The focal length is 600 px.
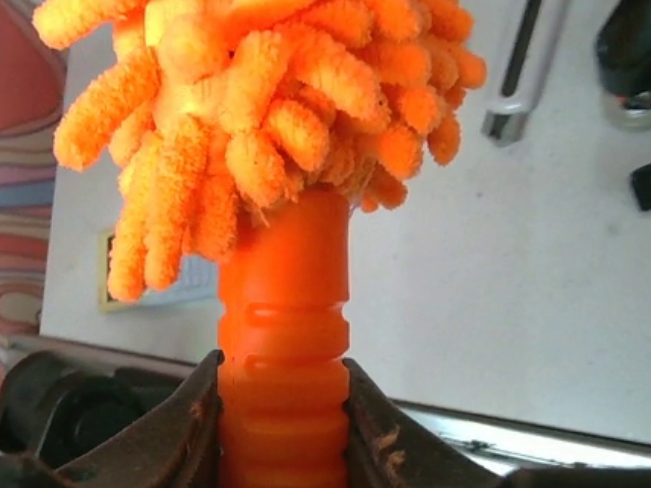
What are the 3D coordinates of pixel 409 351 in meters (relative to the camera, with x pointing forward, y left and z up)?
(0.363, -0.051, -0.066)

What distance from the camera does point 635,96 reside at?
0.304m

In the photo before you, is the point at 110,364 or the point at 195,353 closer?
the point at 195,353

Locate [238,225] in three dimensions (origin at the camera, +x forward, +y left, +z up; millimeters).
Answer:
(105, 15, 3)

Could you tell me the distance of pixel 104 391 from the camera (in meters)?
0.351

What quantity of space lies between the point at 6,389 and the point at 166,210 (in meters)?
0.332

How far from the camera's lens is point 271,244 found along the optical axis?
0.104 m

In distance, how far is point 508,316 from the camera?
332mm

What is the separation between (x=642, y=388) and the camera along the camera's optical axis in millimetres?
289

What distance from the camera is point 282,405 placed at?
10.2cm

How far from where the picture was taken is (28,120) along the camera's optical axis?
2.222ft

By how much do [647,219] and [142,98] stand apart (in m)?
0.273

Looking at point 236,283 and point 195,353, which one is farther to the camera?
point 195,353

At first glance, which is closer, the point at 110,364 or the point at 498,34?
the point at 498,34

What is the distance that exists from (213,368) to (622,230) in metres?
0.251

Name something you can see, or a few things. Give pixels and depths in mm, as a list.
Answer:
- duster (265,79): 91 mm

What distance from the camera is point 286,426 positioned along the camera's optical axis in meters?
0.101

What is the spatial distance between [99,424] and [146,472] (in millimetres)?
305
